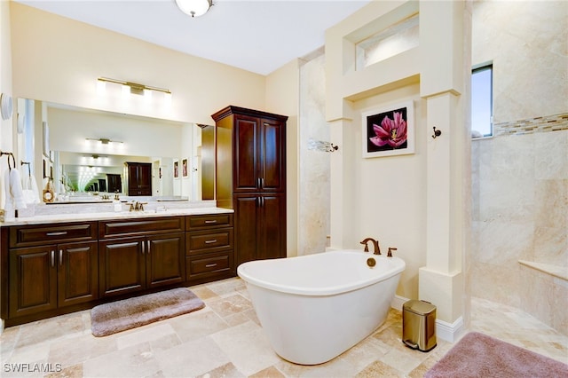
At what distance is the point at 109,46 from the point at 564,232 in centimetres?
498

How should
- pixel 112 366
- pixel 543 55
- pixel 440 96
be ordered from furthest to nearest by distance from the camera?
1. pixel 543 55
2. pixel 440 96
3. pixel 112 366

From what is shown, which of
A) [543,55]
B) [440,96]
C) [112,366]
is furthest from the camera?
[543,55]

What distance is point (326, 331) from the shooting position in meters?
1.76

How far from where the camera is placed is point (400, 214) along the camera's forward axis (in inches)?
104

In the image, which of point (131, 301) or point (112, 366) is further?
point (131, 301)

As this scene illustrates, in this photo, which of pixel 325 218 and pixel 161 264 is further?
pixel 325 218

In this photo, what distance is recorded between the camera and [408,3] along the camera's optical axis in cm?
244

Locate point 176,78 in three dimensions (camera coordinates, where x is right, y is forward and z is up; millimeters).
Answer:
(-1406, 3631, 1440)

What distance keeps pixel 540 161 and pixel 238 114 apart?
126 inches

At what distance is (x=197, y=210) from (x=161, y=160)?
856 mm

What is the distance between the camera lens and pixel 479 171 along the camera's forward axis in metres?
2.96

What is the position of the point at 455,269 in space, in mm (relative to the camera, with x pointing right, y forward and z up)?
(1378, 2234, -644)

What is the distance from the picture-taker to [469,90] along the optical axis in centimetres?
226

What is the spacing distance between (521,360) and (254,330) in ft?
6.14

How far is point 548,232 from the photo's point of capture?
2.59m

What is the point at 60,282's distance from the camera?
246 centimetres

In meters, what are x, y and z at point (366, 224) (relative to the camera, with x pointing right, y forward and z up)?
(0.87, 2.95, -0.38)

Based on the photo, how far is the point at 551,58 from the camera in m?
2.56

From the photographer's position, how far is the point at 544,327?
233cm

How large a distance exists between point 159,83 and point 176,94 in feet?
0.75

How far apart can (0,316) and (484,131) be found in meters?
4.75

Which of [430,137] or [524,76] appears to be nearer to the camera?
[430,137]
